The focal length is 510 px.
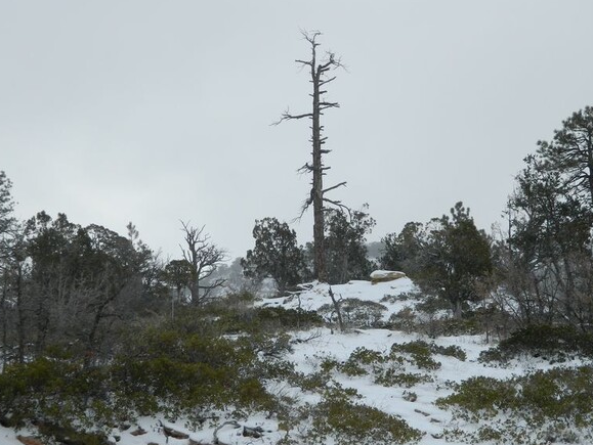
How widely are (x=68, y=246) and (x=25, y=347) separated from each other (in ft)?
37.9

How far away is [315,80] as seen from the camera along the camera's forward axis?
23.4 meters

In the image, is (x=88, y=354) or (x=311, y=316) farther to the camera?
(x=311, y=316)

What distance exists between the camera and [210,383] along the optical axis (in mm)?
8496

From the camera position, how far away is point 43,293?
34.4 ft

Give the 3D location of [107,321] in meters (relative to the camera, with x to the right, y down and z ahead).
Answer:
(-3.83, 2.01, 10.35)

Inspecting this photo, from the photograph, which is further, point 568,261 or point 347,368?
point 568,261

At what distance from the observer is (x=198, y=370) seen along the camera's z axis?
854 centimetres

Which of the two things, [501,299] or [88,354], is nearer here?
[88,354]

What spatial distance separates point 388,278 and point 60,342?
64.5 ft

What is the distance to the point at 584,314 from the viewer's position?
1262 centimetres

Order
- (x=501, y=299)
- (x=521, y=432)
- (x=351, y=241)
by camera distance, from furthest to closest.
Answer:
(x=351, y=241) > (x=501, y=299) > (x=521, y=432)

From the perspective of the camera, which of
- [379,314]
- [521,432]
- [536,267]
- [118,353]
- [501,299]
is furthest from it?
[536,267]

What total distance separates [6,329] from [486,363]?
9753mm

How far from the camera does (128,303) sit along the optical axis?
14371mm

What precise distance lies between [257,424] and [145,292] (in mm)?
15091

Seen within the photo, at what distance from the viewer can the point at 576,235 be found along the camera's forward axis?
63.7 feet

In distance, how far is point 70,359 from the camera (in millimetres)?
8348

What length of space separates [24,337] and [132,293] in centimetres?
593

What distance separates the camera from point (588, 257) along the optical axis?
46.0 ft

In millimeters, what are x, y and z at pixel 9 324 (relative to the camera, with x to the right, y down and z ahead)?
(-5683, 2036, 10195)

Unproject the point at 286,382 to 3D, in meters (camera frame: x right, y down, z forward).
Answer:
(-0.18, 2.96, 9.41)

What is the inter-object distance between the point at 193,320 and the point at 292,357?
258cm
